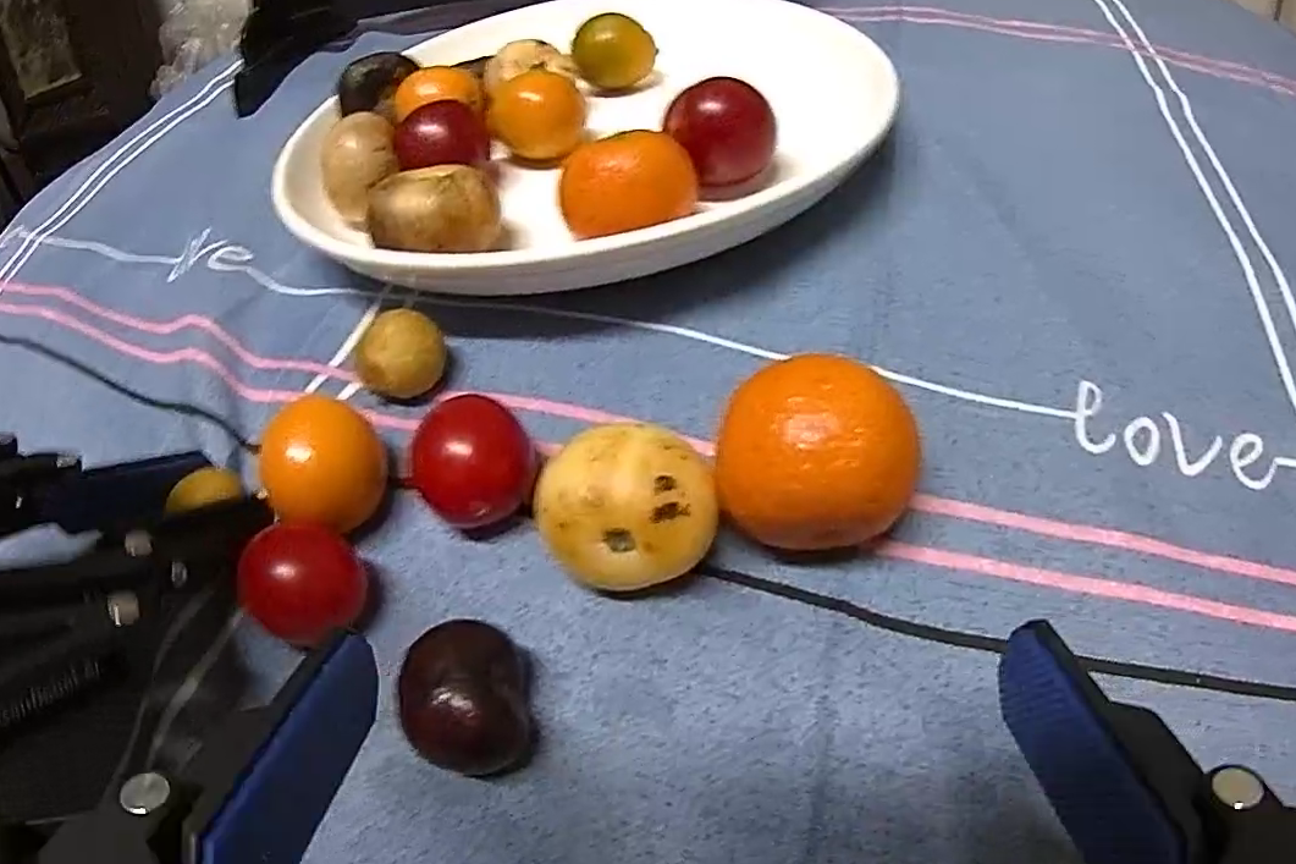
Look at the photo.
What's smaller in real life, the stemmed brownish fruit @ [461, 681] or the orange @ [814, 439]?
[A] the stemmed brownish fruit
[B] the orange
A
Is the white plate @ [827, 86] farther from the camera or closer to it than the red fruit @ [474, 461]?
[A] farther
[B] closer
A
In this wrist-camera image, is the white plate @ [827, 86] closer to the camera than the stemmed brownish fruit @ [461, 681] or farther from it?
[A] closer
[B] farther
B
